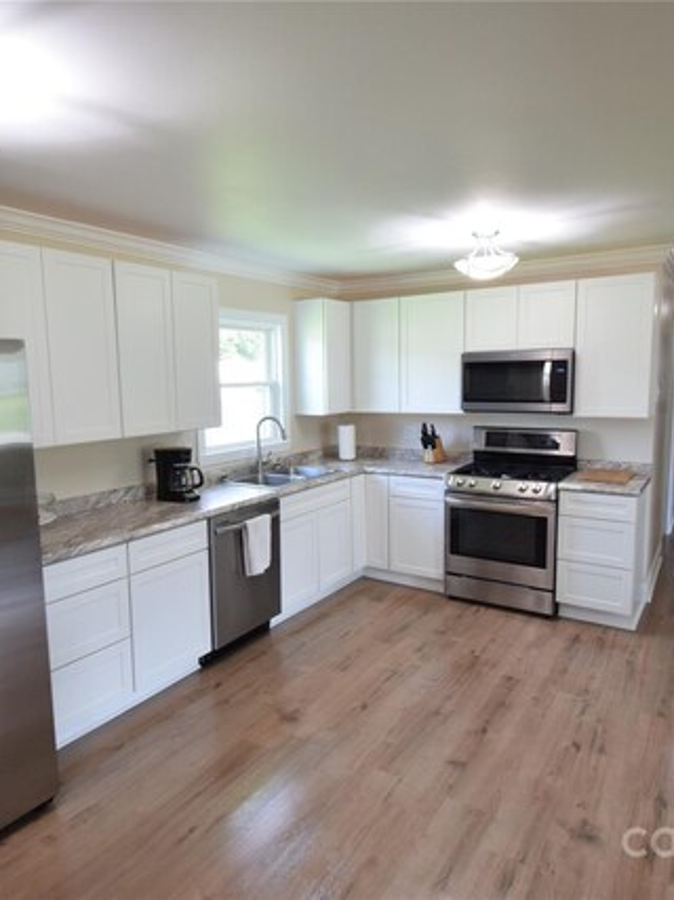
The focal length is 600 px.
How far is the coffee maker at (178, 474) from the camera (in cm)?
351.4
